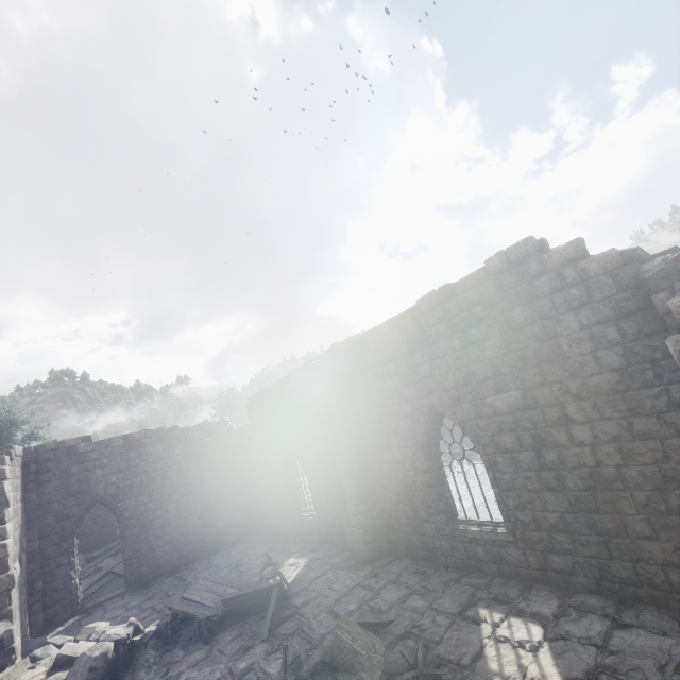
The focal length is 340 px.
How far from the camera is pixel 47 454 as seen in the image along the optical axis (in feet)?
47.7

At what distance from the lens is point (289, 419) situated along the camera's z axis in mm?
14758

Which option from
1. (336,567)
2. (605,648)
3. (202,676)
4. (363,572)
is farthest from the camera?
(336,567)

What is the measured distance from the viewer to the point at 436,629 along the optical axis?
6887mm

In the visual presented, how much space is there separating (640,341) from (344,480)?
882cm

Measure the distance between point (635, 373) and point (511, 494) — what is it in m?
3.60

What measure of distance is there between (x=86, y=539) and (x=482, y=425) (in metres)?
25.7

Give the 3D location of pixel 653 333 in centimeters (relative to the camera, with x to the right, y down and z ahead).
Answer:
(524, -12, 568)

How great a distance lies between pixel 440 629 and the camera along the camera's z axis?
22.5 ft

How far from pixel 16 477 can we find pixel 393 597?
44.3 ft

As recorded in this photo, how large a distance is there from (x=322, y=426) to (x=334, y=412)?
165cm

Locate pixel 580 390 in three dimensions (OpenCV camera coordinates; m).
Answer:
(4.60, 0.96, 6.50)

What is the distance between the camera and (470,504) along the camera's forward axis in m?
27.3

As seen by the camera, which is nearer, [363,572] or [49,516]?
[363,572]

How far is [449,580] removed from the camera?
8.47 metres

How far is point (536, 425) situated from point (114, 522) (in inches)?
1040

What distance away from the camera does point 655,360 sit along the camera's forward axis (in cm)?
569

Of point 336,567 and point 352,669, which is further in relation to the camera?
point 336,567

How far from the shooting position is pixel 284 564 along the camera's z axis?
1266 centimetres

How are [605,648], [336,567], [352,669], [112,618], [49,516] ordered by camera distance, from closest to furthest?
[605,648] < [352,669] < [336,567] < [112,618] < [49,516]

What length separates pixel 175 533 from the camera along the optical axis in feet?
53.2

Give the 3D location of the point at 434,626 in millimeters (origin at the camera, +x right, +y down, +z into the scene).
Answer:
(1936, 5895, 7000)
